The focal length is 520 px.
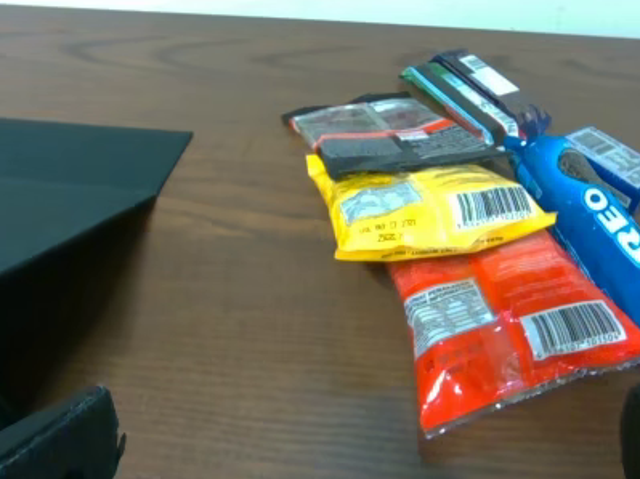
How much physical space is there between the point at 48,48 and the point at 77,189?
0.246m

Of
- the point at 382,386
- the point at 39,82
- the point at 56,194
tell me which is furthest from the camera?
the point at 39,82

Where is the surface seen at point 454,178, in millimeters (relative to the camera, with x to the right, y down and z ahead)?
(76, -34, 285)

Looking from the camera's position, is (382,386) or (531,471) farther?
(382,386)

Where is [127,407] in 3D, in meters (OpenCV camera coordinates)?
(-0.090, 0.079, 0.251)

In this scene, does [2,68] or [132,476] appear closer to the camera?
[132,476]

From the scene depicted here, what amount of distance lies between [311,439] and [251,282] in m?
0.102

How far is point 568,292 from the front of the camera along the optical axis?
0.227m

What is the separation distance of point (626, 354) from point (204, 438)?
0.621 feet

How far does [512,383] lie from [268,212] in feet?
0.638

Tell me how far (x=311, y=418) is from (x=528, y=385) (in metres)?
0.099

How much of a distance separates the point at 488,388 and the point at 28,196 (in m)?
0.307

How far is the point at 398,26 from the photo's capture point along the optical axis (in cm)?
56.5

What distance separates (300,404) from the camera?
0.249 m

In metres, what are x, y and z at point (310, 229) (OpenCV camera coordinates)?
(-0.005, -0.006, 0.335)

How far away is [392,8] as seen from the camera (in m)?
0.572

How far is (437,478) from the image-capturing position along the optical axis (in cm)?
22.1

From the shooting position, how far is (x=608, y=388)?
9.69 inches

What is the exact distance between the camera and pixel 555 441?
229mm

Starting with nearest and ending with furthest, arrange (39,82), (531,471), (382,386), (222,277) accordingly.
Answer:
(531,471), (382,386), (222,277), (39,82)

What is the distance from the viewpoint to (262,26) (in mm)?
568

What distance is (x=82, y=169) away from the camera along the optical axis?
388 mm

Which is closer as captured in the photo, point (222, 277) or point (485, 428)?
point (485, 428)
